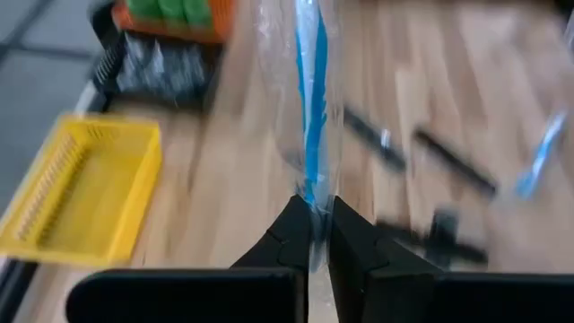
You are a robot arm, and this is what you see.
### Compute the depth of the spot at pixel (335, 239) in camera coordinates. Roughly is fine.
~8 cm

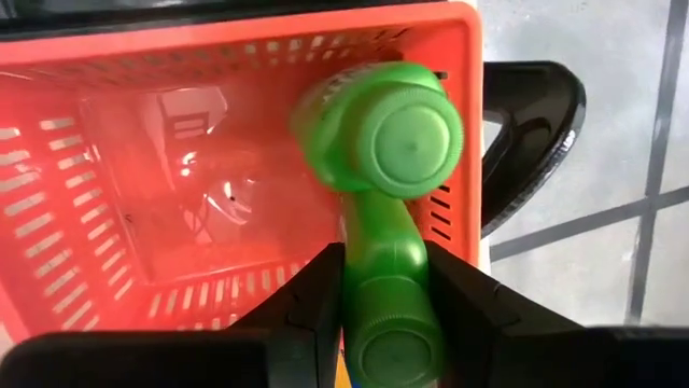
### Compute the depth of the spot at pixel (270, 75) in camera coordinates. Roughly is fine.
~14 cm

